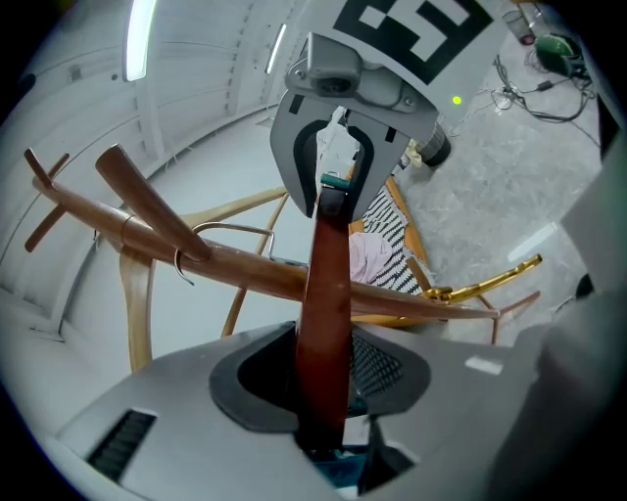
camera to the point at (429, 186) distance pls
Measure in cm. No need to be exact.
Looks like 106 cm.
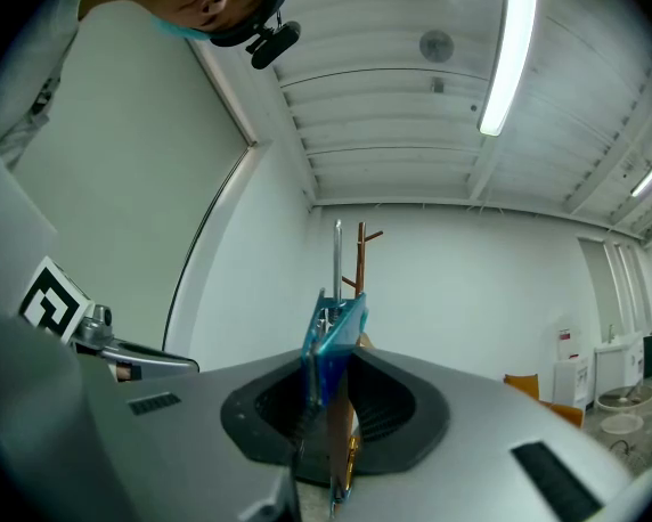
camera to the point at (424, 144) distance pls
Measure in cm. No need to be exact.
Looks like 132 cm.
